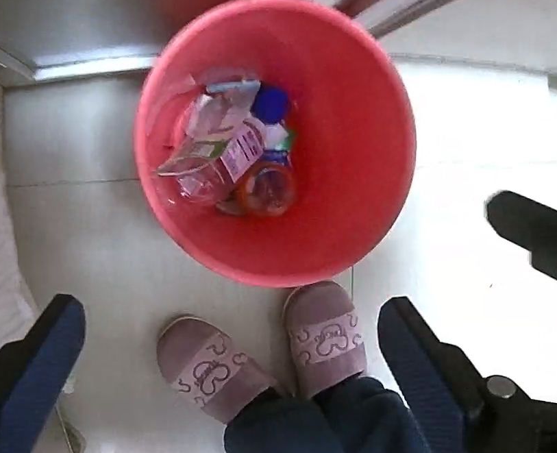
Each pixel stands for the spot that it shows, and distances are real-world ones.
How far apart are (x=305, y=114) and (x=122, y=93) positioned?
233 millimetres

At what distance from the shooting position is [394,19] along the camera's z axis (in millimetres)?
371

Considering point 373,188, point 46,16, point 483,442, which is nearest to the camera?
point 483,442

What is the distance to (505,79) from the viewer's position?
0.64 m

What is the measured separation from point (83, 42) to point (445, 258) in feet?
1.95

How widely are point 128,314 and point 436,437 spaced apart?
504 millimetres

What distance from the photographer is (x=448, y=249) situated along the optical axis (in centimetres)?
64.3

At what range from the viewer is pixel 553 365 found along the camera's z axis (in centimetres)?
80.9

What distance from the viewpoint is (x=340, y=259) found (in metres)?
0.36

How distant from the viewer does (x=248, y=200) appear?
0.46 m

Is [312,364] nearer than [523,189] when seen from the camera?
Yes

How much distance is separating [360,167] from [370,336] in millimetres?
321

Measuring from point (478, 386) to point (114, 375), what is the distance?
1.811ft

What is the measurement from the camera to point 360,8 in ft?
1.10

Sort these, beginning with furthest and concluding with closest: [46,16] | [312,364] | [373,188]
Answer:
1. [312,364]
2. [373,188]
3. [46,16]

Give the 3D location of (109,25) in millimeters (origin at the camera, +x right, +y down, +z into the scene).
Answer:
(-148, -179, 321)

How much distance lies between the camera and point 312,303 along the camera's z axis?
570 mm

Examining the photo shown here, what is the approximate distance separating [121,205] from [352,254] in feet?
1.00

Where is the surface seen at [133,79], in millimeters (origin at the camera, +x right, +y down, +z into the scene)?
(-183, -187, 489)

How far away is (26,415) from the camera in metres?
0.07

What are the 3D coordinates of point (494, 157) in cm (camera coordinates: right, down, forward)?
(37.4, -10.8, 64.8)

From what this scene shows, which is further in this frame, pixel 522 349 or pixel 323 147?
pixel 522 349

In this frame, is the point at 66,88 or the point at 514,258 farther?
the point at 514,258
